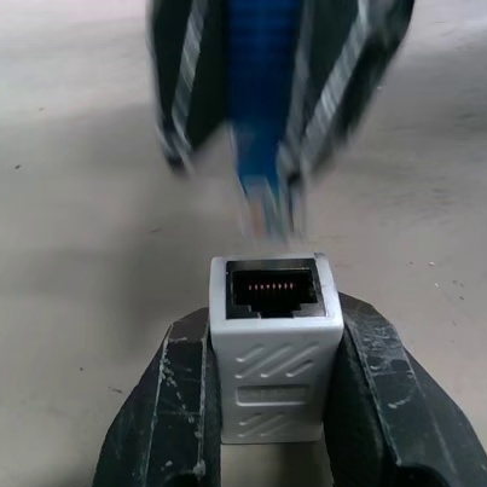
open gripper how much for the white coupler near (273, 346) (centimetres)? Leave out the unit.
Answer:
2.0
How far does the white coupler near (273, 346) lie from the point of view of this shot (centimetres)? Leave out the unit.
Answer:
7.6
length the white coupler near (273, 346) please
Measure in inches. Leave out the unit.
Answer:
1.4
